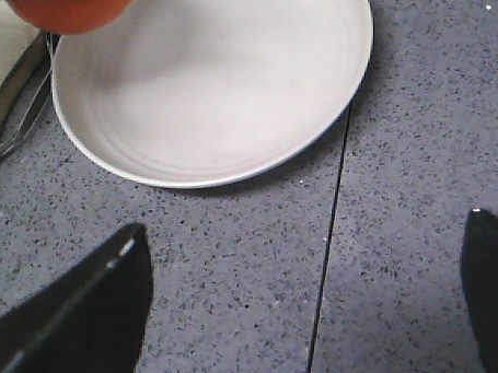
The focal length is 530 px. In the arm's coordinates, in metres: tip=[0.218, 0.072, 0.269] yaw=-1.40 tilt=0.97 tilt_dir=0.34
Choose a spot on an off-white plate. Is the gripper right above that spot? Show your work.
Off-white plate: pixel (233, 59)
Spot straight below the gripper: (394, 364)
Gap right in the picture: about -0.079 m
Gap up in the picture: about 0.179 m
Picture right, in the arm's axes = (cos(yaw), sin(yaw)) = (cos(-1.40), sin(-1.40)) = (0.170, -0.985)
Picture up, in the arm's axes = (-sin(yaw), cos(yaw)) = (0.985, 0.170)
Move = gap right * picture right + gap up * picture up = -0.079 * (0.170, -0.985) + 0.179 * (0.985, 0.170) = (0.163, 0.108) m
Goal = tip + move = (0.218, 0.072) + (0.163, 0.108) = (0.381, 0.180) m
Distance to move = sqrt(0.163^2 + 0.108^2) = 0.196 m
Lined up (within 0.02 m)? 0.196 >= 0.02, so no
